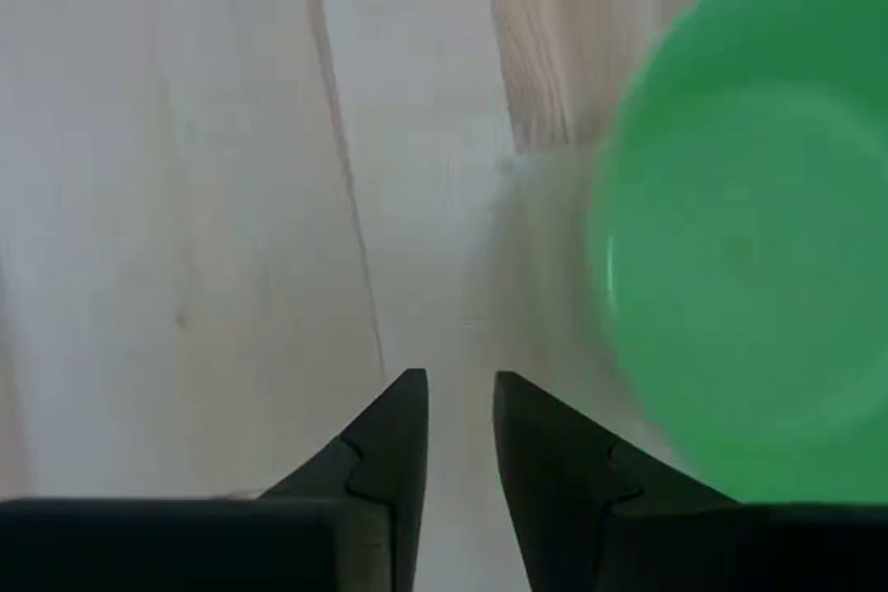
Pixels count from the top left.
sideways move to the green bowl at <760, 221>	right: 81 mm
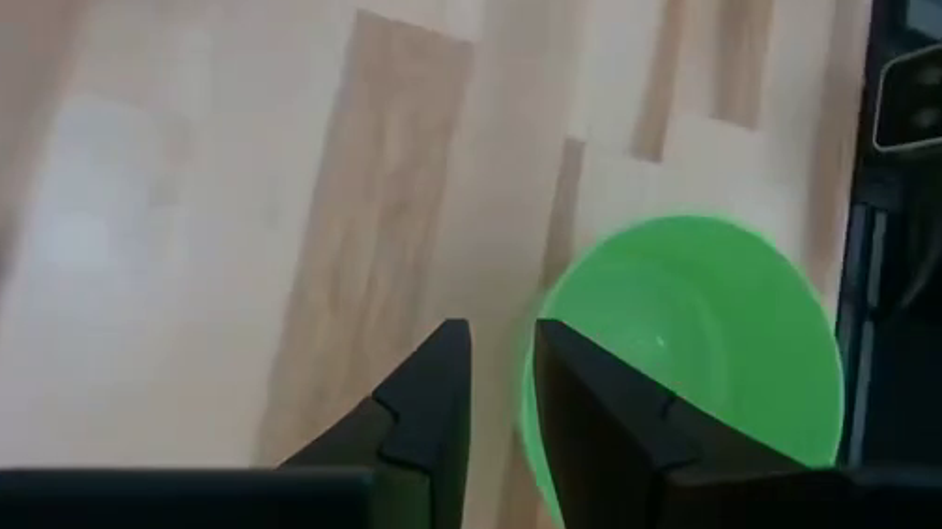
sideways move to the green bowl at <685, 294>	right: 83 mm
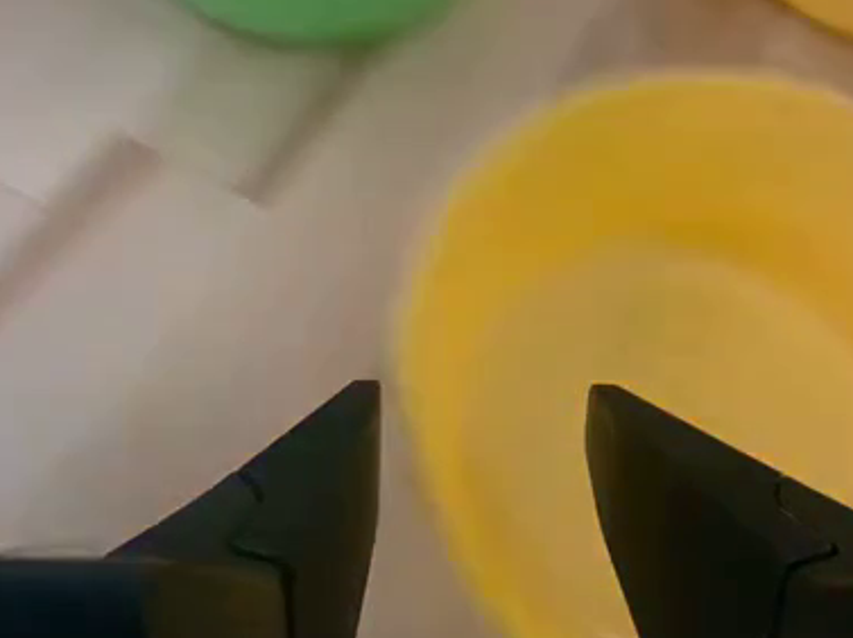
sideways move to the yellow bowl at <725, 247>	right: 57 mm
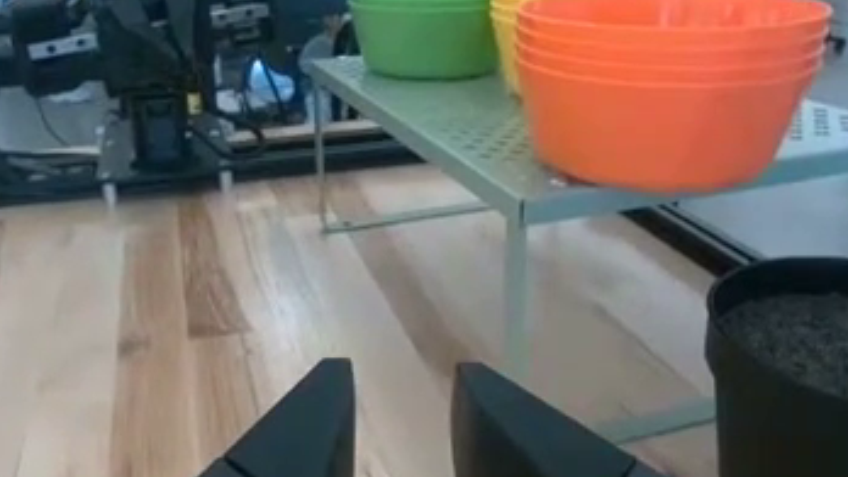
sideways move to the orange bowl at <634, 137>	right: 104 mm
